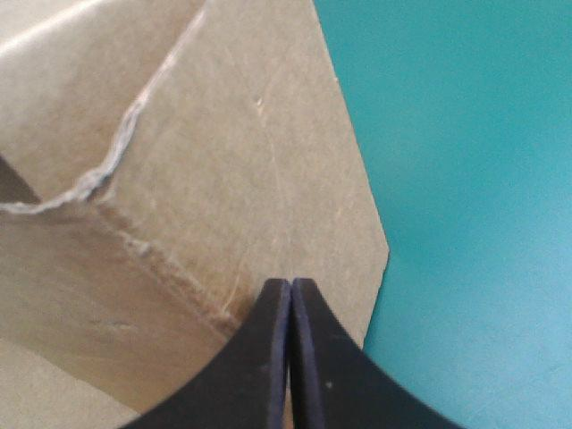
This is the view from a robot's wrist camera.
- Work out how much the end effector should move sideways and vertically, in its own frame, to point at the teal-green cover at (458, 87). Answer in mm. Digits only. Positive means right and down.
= 112, -35
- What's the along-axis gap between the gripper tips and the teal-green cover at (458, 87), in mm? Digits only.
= 195
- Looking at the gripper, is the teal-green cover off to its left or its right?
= right
